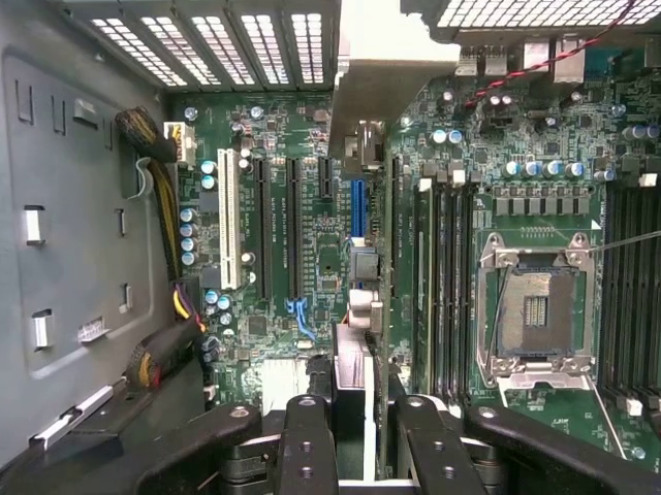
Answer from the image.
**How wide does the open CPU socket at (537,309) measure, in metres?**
0.076 metres.

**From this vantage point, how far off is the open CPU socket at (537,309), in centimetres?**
26.4 centimetres.

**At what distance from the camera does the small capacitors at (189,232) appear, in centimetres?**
25.3 centimetres.

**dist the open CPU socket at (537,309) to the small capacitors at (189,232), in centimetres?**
22.9 centimetres.

